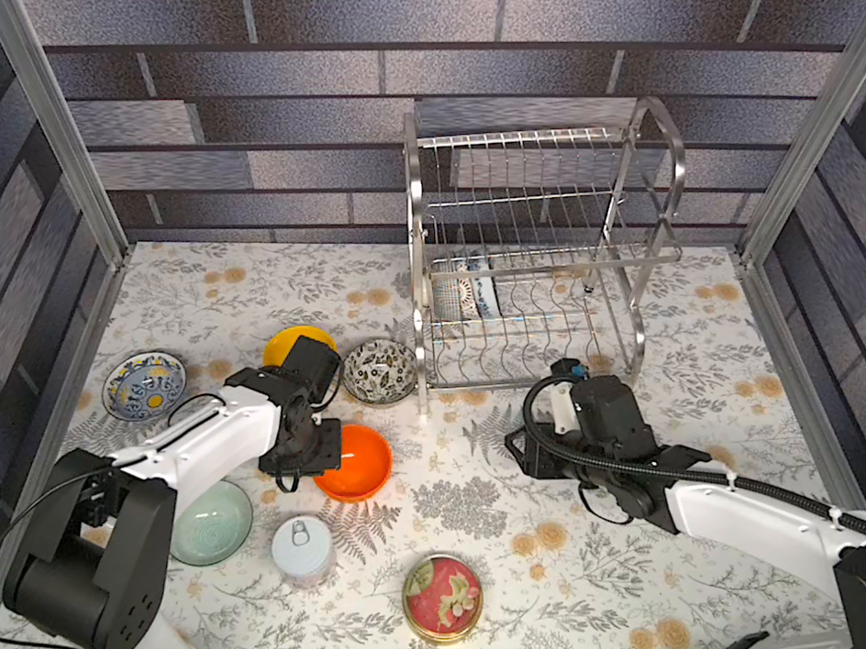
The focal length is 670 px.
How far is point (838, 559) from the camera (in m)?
0.472
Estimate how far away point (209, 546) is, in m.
0.864
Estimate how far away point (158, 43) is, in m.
0.968
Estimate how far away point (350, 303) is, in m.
1.159
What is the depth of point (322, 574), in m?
0.824
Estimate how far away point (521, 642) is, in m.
0.811
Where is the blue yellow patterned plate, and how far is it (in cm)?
(145, 388), 102.7 cm
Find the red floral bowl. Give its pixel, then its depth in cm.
(443, 597), 80.8 cm
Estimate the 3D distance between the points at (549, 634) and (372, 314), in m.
0.555
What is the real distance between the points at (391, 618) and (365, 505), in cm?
15.0
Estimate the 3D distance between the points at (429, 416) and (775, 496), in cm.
52.7
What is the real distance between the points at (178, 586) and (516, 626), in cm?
43.4
